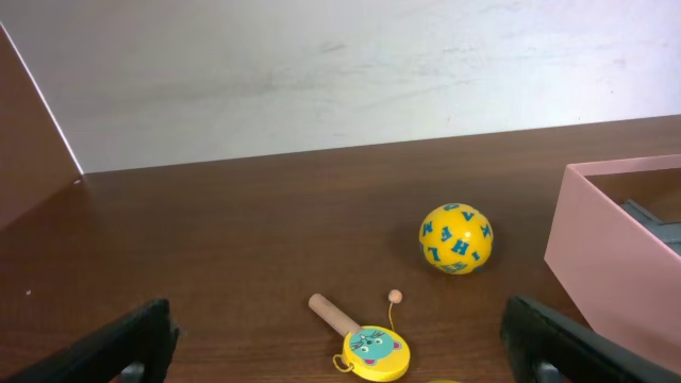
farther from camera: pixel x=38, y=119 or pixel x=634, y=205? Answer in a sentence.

Between pixel x=38, y=119 and pixel x=634, y=205, the greater distance from the camera belongs to pixel x=38, y=119.

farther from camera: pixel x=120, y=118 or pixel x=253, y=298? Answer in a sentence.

Between pixel x=120, y=118 and pixel x=253, y=298, the greater distance from the camera belongs to pixel x=120, y=118.

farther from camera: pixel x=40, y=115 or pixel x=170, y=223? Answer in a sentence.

Between pixel x=40, y=115 and pixel x=170, y=223, the greater distance from the camera belongs to pixel x=40, y=115.

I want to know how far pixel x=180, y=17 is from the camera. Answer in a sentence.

The scene depth at pixel x=180, y=17 is 55.2 cm.

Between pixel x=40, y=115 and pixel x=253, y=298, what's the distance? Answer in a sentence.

Pixel x=253, y=298 lies at a distance from pixel x=40, y=115 of about 58.4 cm.

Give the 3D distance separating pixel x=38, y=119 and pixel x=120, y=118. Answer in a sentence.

The real-world distance between pixel x=38, y=119 and pixel x=120, y=118 is approximately 13.6 cm.

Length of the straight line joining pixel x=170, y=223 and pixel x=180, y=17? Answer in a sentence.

The distance separating pixel x=170, y=223 and pixel x=180, y=17 is roughly 33.3 cm.

